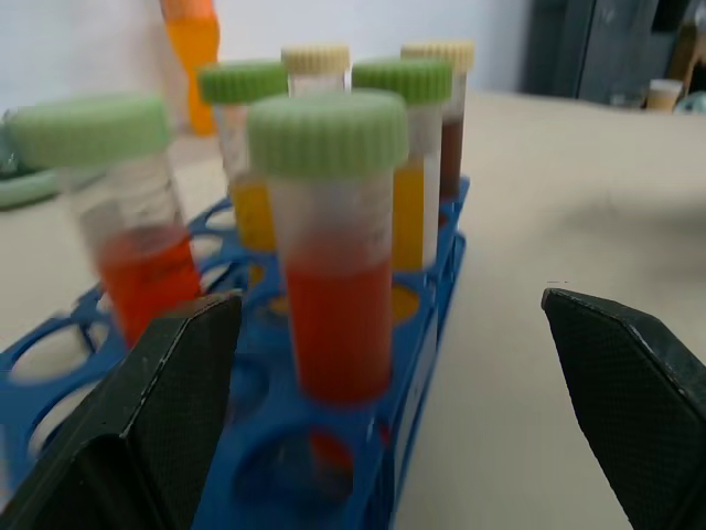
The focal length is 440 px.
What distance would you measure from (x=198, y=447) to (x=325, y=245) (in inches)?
1.86

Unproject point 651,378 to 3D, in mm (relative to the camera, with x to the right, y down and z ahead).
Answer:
(45, 17, 65)

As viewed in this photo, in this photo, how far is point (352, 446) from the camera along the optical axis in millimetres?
101

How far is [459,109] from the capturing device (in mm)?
214

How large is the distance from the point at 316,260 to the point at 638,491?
73mm

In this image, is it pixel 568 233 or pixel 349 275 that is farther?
pixel 568 233

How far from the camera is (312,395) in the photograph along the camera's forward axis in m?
0.115

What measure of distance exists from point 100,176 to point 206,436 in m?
0.075

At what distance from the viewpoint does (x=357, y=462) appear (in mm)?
98

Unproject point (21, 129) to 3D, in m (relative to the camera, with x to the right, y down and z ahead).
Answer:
(-0.084, -0.034, 0.106)

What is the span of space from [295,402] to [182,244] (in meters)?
0.061

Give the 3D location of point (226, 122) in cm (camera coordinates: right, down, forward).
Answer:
(-5.1, -5.7, 16.9)

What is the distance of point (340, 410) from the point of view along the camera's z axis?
0.111 meters

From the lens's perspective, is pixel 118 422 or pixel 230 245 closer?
pixel 118 422

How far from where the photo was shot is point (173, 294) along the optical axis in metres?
0.136

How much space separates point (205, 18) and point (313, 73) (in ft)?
1.276

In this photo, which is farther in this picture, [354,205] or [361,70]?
[361,70]

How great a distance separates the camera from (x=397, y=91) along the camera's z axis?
0.460ft

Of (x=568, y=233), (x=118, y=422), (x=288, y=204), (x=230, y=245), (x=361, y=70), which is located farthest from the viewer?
(x=568, y=233)

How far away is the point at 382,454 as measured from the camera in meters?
0.100

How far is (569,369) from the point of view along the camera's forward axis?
0.092 m

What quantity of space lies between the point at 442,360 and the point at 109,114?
147mm

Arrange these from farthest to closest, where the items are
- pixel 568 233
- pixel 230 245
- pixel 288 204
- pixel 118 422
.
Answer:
1. pixel 568 233
2. pixel 230 245
3. pixel 288 204
4. pixel 118 422
